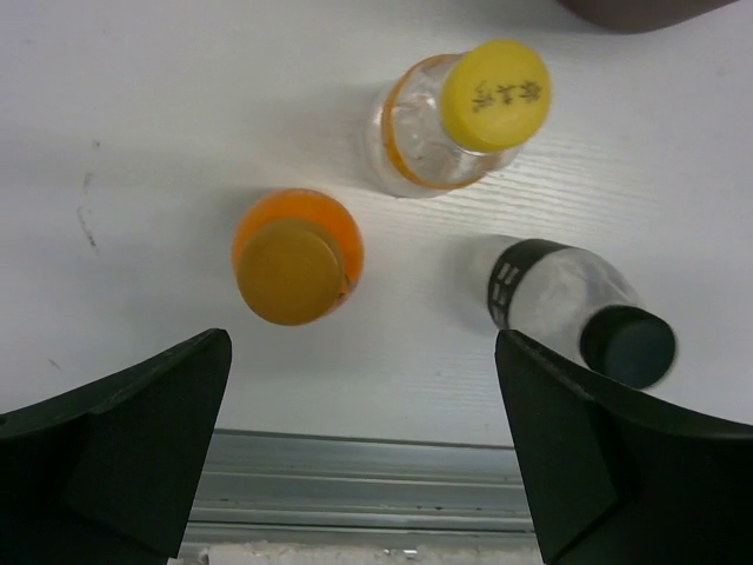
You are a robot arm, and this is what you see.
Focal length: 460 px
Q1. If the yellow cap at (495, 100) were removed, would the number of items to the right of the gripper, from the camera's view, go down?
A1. Yes

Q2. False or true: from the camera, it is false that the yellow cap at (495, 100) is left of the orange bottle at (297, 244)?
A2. True

